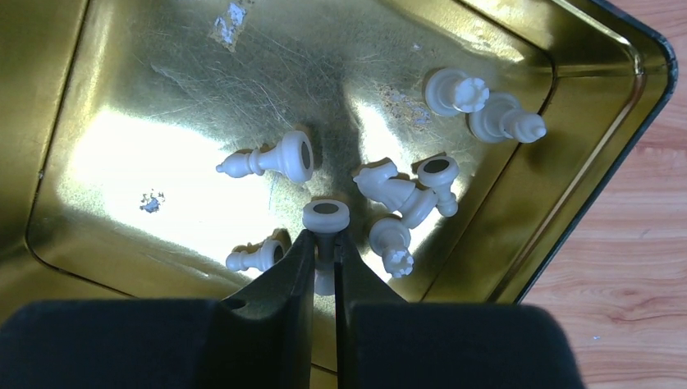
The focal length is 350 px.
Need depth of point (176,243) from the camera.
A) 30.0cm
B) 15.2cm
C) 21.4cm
B) 15.2cm
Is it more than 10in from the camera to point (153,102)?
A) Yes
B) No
B) No
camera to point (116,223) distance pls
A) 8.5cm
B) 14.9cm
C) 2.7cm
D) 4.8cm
B) 14.9cm
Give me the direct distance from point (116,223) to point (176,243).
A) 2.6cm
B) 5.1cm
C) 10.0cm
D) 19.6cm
A) 2.6cm
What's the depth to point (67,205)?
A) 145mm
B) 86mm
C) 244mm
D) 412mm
A) 145mm
